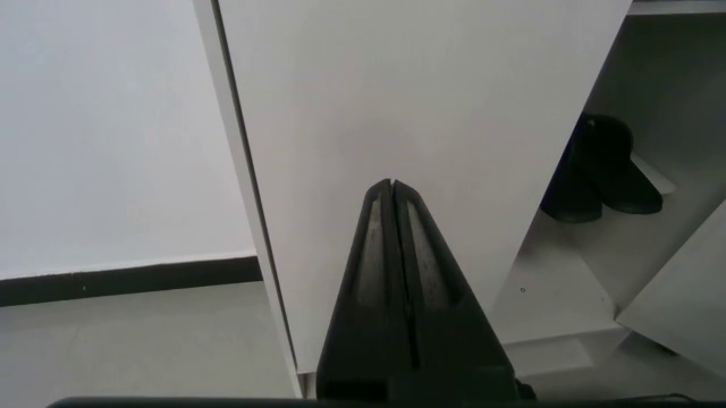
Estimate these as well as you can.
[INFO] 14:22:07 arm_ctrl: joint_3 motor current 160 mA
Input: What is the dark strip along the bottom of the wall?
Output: A baseboard
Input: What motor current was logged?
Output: The logged motor current was 160 mA.
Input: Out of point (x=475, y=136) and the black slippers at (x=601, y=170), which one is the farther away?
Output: Farther: the black slippers at (x=601, y=170)
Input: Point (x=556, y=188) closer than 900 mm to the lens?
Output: yes
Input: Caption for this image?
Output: Gripper facing a white cabinet
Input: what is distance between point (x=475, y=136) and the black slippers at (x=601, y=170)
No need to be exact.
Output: That's roughly 280 mm.
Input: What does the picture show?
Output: A black gripper points at a white cabinet panel, with an open compartment holding dark footwear on the right and a wall and pale floor on the left.
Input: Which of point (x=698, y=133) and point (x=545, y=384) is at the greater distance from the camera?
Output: Point (x=545, y=384) is the more distant one.
